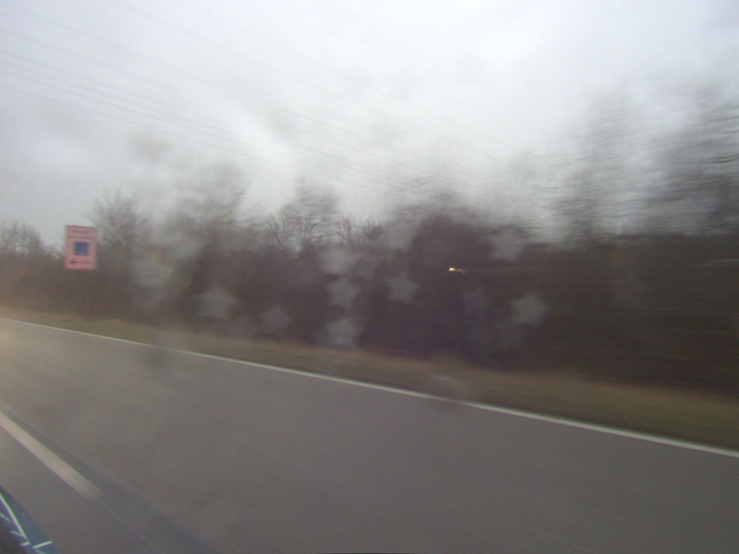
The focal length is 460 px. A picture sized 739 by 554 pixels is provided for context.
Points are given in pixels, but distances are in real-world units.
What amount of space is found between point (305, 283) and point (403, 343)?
5017mm

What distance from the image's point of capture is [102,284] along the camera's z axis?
26.9 meters

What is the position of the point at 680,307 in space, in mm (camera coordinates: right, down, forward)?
(5449, 518, 8058)

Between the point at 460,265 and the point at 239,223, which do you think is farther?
the point at 239,223

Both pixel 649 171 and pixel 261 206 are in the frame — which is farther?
pixel 261 206

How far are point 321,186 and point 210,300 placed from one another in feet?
25.0

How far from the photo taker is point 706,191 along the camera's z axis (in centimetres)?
970

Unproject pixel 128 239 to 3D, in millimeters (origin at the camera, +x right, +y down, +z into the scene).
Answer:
(-13412, -2009, 25626)

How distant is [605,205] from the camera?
11.7m

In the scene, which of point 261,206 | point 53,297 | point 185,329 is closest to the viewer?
point 185,329

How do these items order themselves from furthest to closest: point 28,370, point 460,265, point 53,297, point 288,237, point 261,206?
point 53,297
point 288,237
point 261,206
point 460,265
point 28,370

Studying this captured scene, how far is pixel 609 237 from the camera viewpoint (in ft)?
37.0

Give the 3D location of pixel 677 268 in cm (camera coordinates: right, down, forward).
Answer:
(608, -16, 907)

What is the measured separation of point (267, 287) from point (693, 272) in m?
12.6

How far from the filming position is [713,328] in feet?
26.6

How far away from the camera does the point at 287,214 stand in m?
23.3

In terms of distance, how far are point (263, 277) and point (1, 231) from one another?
184 ft

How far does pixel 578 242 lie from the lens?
1082 cm

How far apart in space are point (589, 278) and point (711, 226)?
3763mm

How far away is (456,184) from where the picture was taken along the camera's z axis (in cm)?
1253

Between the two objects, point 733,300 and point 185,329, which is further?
point 185,329

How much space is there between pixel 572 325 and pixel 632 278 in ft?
4.93

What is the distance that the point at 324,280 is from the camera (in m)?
13.9
